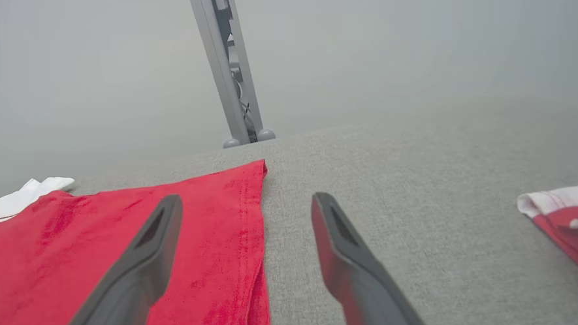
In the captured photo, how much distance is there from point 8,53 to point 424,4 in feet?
2.583

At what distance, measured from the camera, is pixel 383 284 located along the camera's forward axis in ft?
0.248

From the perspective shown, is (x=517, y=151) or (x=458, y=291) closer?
(x=458, y=291)

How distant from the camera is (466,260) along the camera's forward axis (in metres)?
0.205

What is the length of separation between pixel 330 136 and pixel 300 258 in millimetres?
186

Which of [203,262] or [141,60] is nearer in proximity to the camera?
[203,262]

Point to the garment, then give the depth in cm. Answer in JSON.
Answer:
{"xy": [86, 267], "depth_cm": 23.0}

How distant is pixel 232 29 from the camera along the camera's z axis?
1.979ft

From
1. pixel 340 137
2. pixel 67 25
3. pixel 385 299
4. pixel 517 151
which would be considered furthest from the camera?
pixel 67 25

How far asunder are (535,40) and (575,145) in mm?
474

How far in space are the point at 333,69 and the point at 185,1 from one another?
0.995ft

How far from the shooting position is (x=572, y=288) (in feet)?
0.598

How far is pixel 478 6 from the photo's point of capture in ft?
2.016

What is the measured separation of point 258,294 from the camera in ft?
0.643

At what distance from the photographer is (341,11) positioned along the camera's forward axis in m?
0.602

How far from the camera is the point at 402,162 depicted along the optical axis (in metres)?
0.304

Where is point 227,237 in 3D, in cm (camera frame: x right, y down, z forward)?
(-4.6, 5.5, 23.1)

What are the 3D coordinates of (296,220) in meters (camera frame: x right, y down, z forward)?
(0.005, 0.045, 0.251)
